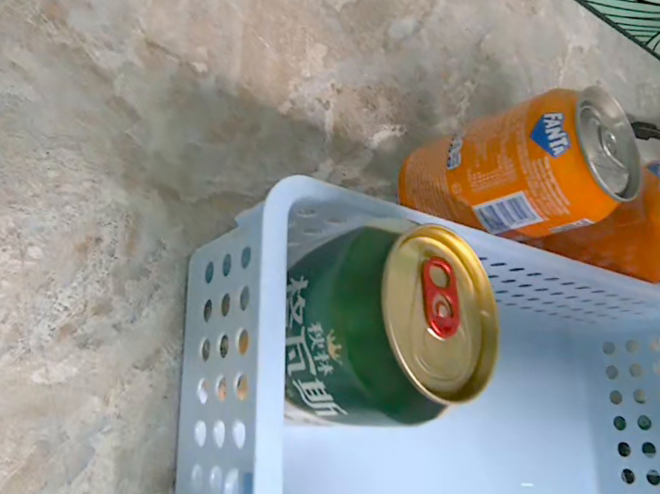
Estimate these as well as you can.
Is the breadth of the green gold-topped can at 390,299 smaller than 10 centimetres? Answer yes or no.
Yes
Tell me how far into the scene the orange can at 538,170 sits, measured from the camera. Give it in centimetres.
30.8 centimetres
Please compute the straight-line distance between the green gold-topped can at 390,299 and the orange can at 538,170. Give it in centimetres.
14.7 centimetres
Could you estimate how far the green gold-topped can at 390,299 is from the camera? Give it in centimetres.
20.0 centimetres
